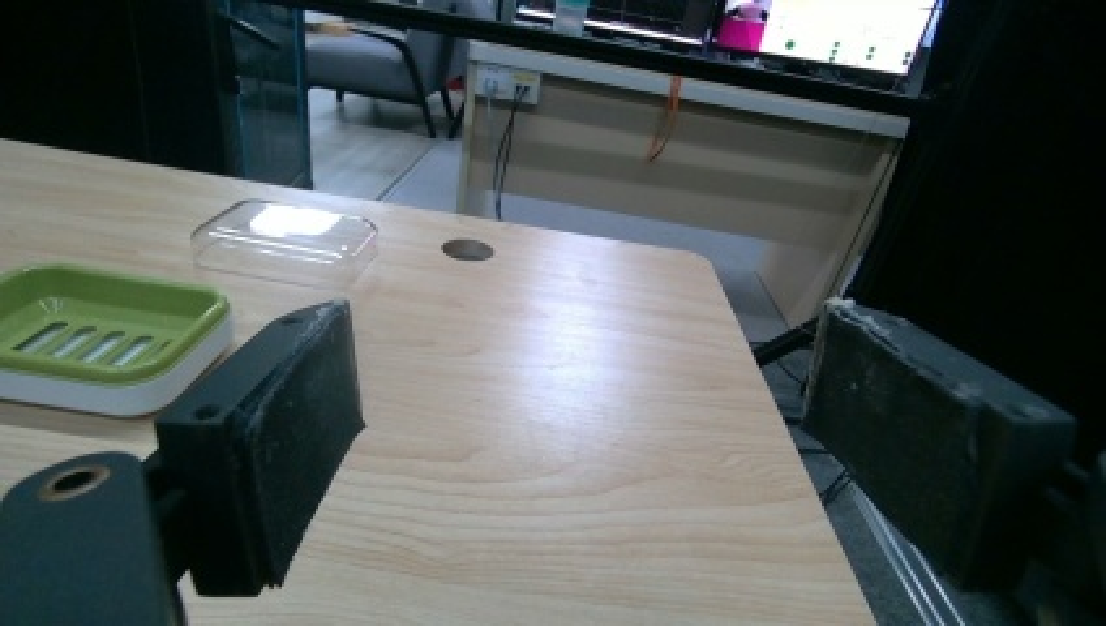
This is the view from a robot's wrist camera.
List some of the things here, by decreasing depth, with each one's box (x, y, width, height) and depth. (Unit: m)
- gray armchair: [305, 26, 151, 112]; 2.772 m
- pink object: [717, 18, 47, 34]; 1.639 m
- white power socket: [475, 65, 65, 39]; 1.431 m
- orange cable: [647, 76, 34, 86]; 1.410 m
- clear plastic lid: [190, 201, 188, 86]; 0.428 m
- green soap dish: [0, 263, 232, 154]; 0.331 m

